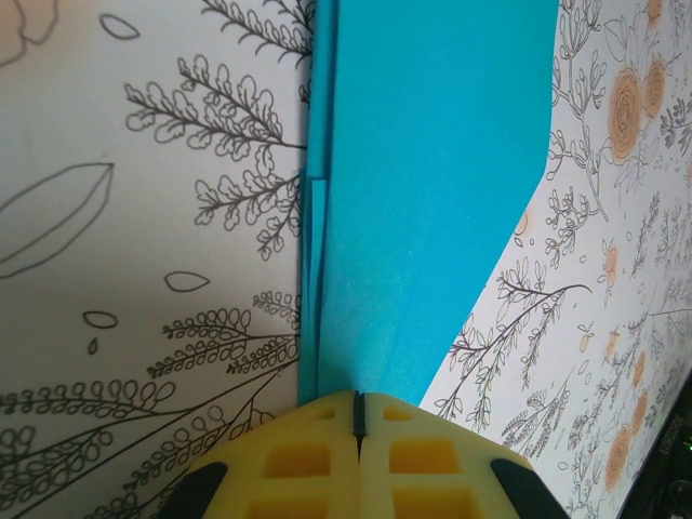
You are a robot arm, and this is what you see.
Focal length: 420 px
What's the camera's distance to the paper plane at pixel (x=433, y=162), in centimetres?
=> 10.0 centimetres
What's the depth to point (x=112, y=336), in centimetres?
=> 6.1 centimetres
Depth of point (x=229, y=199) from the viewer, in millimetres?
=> 70 millimetres
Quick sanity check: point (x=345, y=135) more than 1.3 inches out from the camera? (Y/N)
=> Y
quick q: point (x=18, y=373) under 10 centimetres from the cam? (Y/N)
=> Y
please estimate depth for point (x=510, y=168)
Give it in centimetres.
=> 12.4 centimetres
